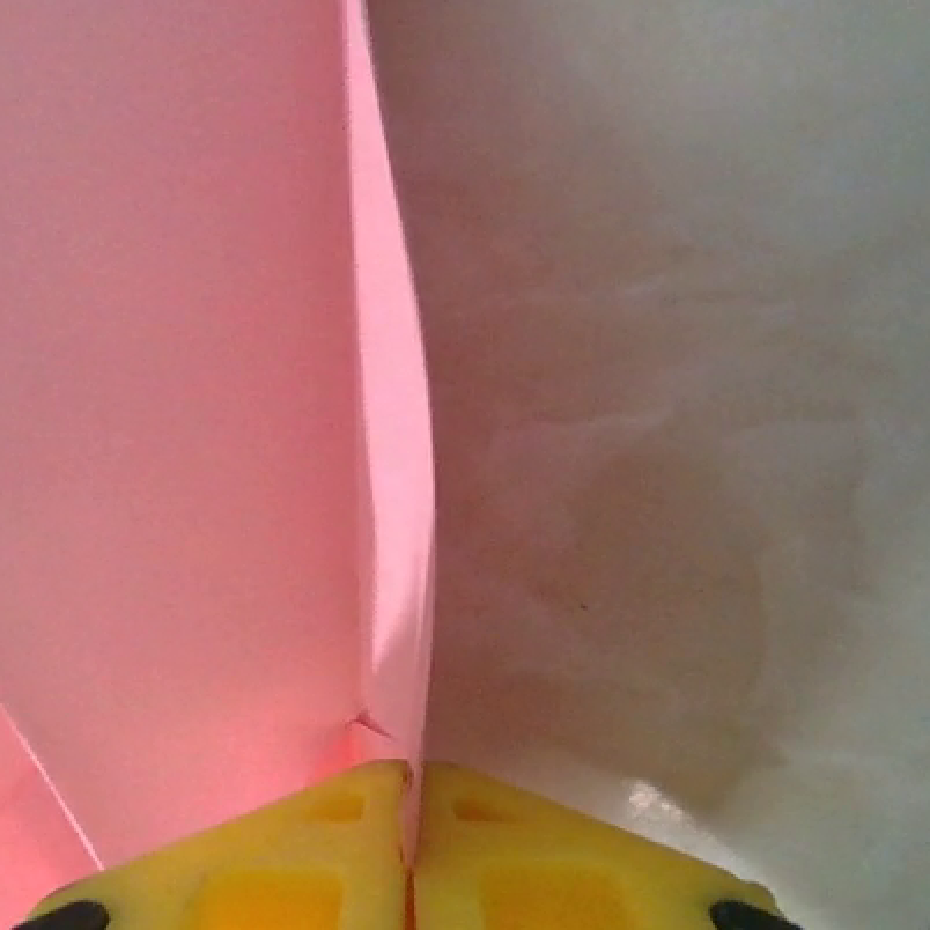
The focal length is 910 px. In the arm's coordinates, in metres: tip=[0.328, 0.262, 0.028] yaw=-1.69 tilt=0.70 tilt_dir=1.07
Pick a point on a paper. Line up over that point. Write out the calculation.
Paper: pixel (54, 204)
Going straight down, the gripper lands at: (506, 737)
Gap right in the picture ≈ -0.052 m
Gap up in the picture ≈ 0.062 m
Picture right, in the arm's axes = (cos(yaw), sin(yaw)) = (cos(-1.69), sin(-1.69)) = (-0.119, -0.993)
Picture up, in the arm's axes = (-sin(yaw), cos(yaw)) = (0.993, -0.119)
Move = gap right * picture right + gap up * picture up = -0.052 * (-0.119, -0.993) + 0.062 * (0.993, -0.119) = (0.068, 0.044) m
Target = tip + move = (0.328, 0.262) + (0.068, 0.044) = (0.396, 0.306) m
Length of the move = sqrt(0.068^2 + 0.044^2) = 0.081 m
Lined up already (within 0.02 m)? 0.081 >= 0.02, so no
